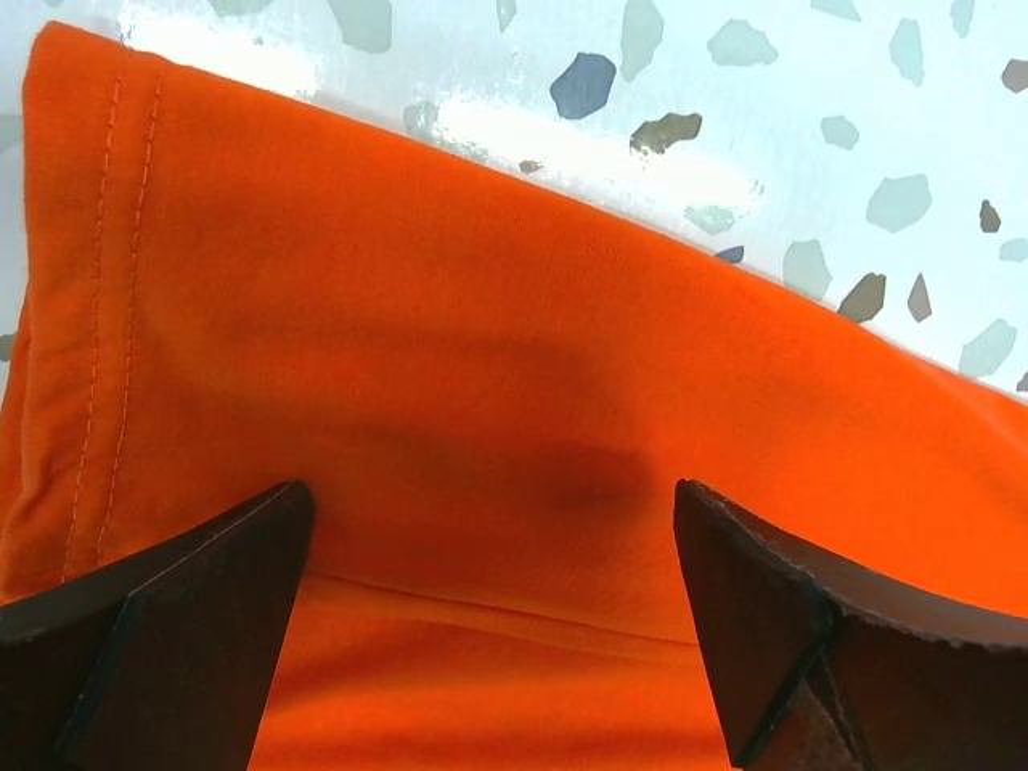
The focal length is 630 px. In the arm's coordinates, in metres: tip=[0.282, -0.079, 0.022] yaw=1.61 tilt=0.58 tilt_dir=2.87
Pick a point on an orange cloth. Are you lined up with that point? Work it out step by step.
Orange cloth: pixel (280, 289)
Spot straight below the gripper: (484, 478)
Offset right in the picture ≈ -0.044 m
Offset up in the picture ≈ 0.049 m
Picture right, in the arm's axes = (cos(yaw), sin(yaw)) = (cos(1.61), sin(1.61)) = (-0.039, 0.999)
Picture up, in the arm's axes = (-sin(yaw), cos(yaw)) = (-0.999, -0.039)
Move = offset right · picture right + offset up · picture up = -0.044 · (-0.039, 0.999) + 0.049 · (-0.999, -0.039) = (-0.047, -0.046) m
New position = tip + move = (0.282, -0.079) + (-0.047, -0.046) = (0.235, -0.125) m
Distance to move = √((-0.047)² + (-0.046)²) = 0.066 m
Lined up (within 0.02 m)? 0.066 ≥ 0.02, so no
